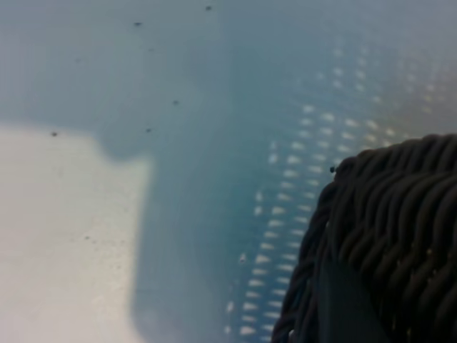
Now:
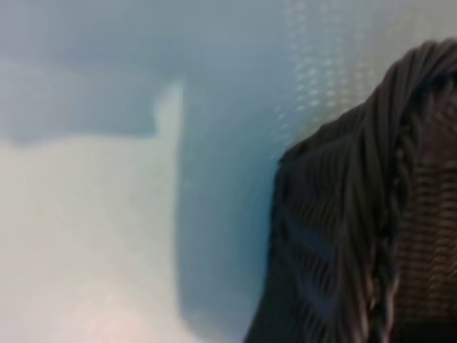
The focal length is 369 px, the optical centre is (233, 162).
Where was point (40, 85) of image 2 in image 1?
out of view
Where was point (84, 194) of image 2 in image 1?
out of view
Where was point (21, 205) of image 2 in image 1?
out of view
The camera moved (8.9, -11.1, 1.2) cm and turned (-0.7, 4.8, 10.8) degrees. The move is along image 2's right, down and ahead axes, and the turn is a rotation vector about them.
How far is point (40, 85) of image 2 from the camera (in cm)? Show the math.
In image 1: out of view, so can't triangulate
Estimated depth ≈ 15.0 cm
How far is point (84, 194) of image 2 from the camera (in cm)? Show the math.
In image 1: out of view, so can't triangulate
Estimated depth ≈ 16.5 cm
